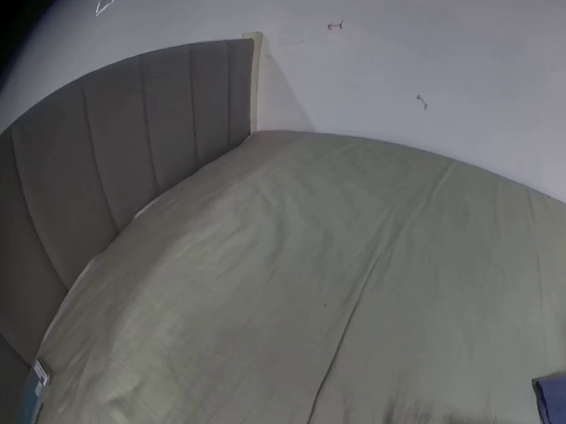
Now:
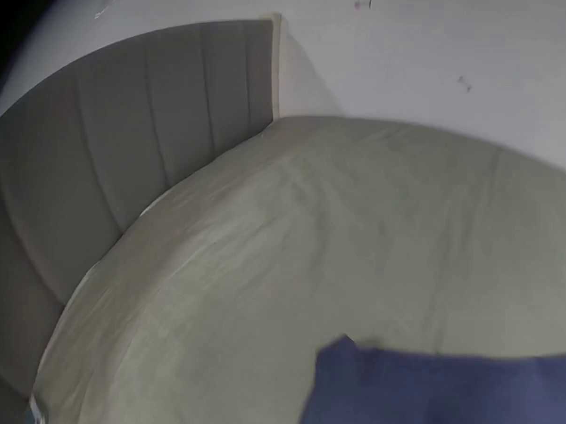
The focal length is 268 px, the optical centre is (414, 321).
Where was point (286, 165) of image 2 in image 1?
[258, 179]
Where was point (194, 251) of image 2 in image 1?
[183, 247]
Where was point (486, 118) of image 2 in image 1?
[440, 135]
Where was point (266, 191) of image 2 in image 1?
[241, 202]
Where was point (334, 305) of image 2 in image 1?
[284, 287]
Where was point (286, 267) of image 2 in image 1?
[252, 261]
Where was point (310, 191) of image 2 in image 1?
[275, 203]
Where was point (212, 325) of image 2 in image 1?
[196, 300]
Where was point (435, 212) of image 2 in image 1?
[372, 220]
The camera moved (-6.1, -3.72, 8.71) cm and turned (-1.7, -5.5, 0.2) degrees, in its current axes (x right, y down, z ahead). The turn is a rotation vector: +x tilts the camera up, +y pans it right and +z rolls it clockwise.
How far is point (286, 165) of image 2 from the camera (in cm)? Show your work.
In image 1: (258, 179)
Lens distortion: too large to triangulate
Depth by eye ≈ 39.7 cm
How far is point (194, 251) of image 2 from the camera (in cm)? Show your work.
In image 1: (183, 247)
Lens distortion: too large to triangulate
Depth by eye ≈ 24.9 cm
